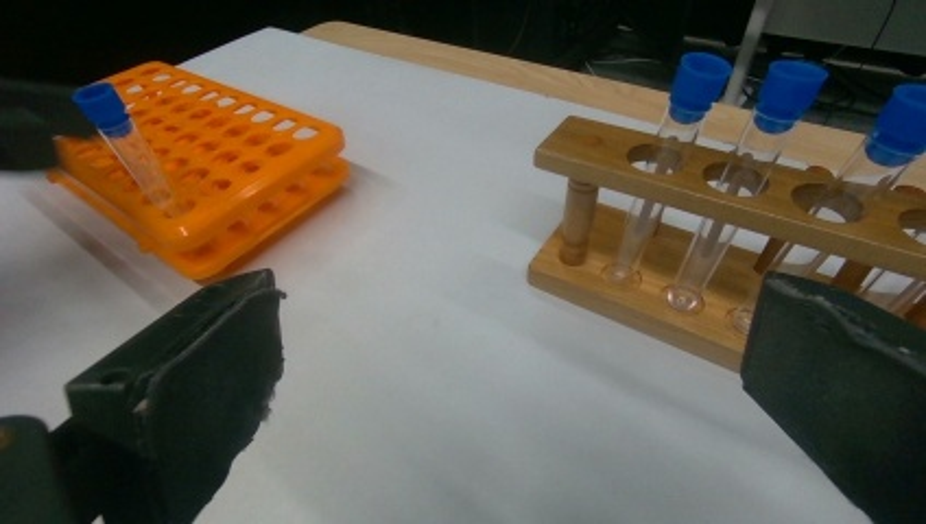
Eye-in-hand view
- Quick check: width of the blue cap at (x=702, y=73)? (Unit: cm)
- 1.5 cm
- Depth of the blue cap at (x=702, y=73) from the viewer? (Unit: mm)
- 154 mm
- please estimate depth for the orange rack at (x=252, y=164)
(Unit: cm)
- 28.2 cm
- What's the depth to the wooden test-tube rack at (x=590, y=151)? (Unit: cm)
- 19.5 cm
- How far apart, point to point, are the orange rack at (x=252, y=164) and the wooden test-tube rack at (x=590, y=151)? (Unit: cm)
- 19.9 cm
